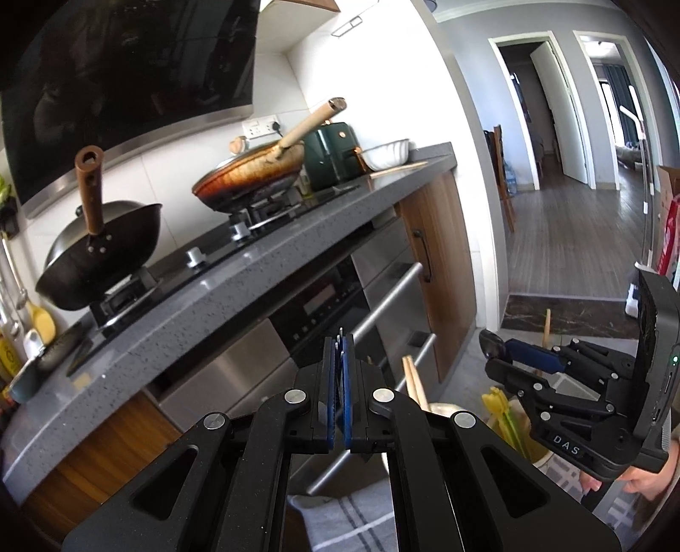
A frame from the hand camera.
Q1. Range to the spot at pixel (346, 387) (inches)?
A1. Somewhere near 3.3 in.

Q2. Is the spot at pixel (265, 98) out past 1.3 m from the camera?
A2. No

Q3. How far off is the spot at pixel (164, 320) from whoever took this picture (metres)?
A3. Approximately 0.231 m.

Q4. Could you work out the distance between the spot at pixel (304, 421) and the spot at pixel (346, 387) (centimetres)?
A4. I'd say 1.9 cm.

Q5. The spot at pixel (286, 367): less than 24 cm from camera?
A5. No

